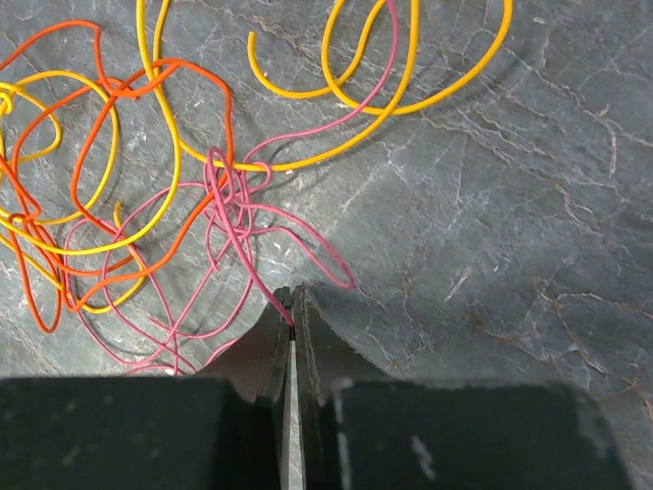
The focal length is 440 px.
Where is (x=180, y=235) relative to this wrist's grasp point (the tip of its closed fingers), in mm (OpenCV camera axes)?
(-44, -21, 13)

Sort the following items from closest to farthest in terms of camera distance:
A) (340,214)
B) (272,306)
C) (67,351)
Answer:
(272,306) → (340,214) → (67,351)

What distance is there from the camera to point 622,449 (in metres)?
0.127

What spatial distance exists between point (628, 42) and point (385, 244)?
0.082 metres

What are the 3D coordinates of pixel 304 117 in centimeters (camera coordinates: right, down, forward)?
(-0.8, -4.2, 14.7)

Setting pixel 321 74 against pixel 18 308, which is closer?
pixel 321 74

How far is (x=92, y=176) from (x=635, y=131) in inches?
7.46

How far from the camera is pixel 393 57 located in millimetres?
127

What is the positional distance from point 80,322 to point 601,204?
0.204 meters

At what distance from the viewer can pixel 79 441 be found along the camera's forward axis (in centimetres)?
3.0

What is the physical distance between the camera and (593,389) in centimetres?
12.8

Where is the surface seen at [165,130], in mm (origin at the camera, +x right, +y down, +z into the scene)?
(-62, -44, 165)

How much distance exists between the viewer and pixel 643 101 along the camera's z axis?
0.382 feet

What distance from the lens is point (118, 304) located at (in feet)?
0.603

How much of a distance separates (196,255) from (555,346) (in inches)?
4.88

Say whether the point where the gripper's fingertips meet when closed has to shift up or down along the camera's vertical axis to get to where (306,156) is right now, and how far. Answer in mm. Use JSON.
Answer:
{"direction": "up", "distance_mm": 47}

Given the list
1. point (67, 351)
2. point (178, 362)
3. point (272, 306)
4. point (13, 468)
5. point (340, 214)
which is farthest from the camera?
point (67, 351)

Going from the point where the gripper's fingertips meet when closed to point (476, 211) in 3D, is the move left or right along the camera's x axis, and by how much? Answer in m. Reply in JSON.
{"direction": "right", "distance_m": 0.055}

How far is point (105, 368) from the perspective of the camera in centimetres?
19.1

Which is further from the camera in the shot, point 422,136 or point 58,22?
point 58,22

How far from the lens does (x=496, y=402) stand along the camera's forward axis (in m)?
0.034

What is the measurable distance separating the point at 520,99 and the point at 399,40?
39 millimetres

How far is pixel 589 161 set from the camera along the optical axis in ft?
0.400

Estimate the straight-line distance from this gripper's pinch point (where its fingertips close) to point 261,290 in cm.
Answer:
1.3

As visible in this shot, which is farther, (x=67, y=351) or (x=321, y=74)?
(x=67, y=351)

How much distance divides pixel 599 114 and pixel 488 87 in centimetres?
2.9

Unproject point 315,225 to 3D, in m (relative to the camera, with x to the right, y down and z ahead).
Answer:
(-0.004, -0.007, 0.150)
